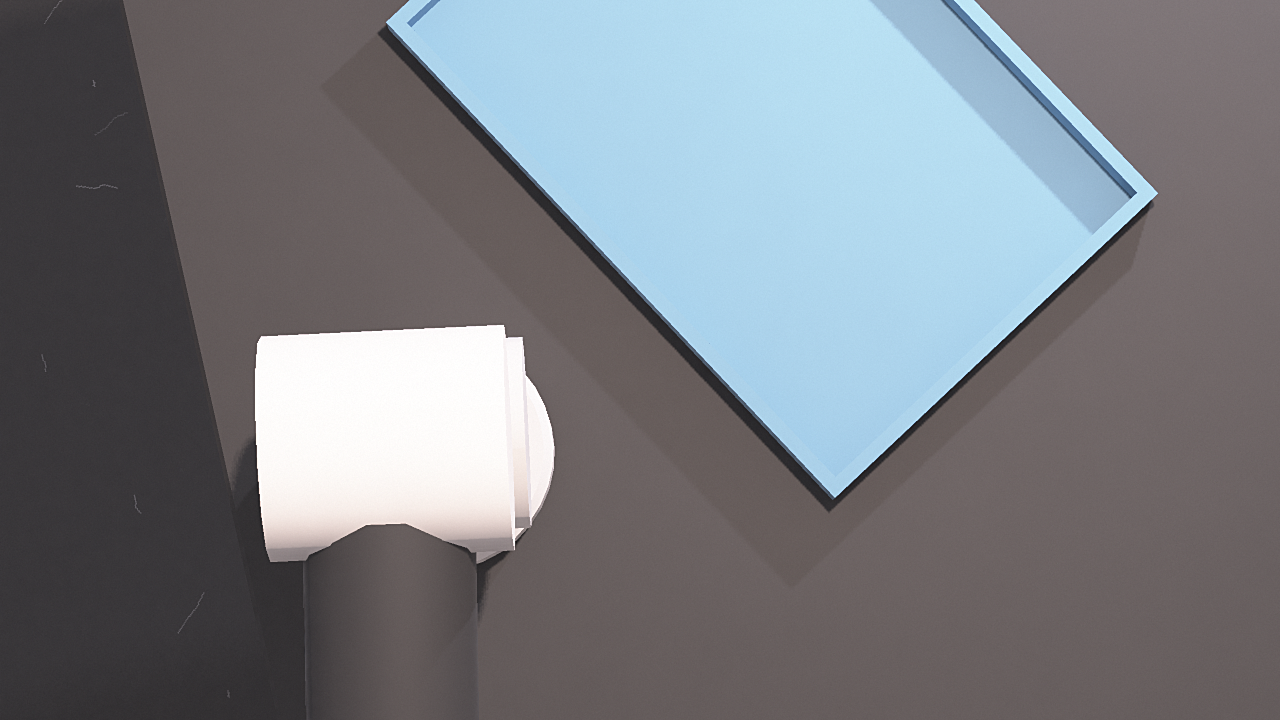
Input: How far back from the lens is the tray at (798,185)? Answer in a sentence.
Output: That's 196cm.
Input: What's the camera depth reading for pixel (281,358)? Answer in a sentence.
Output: The camera is 151cm from pixel (281,358).
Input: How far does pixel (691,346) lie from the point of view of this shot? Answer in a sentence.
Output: I'd say 193cm.
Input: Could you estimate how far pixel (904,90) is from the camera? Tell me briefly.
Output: Roughly 196cm from the viewpoint.
